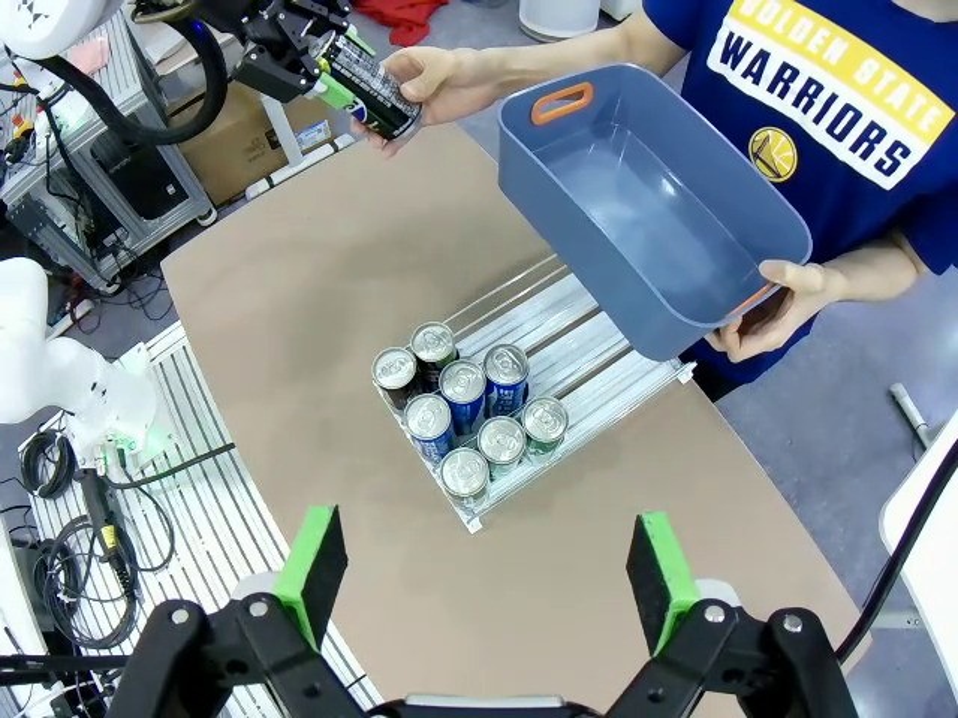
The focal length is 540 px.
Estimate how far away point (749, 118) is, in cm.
51.6
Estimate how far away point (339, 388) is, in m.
0.747
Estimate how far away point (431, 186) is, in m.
0.874
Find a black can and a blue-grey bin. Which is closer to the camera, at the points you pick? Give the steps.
Black can: at (394, 367), depth ≈ 62.0 cm
Blue-grey bin: at (660, 216), depth ≈ 54.2 cm
Compare the depths: 54.2 < 62.0
Closer: blue-grey bin
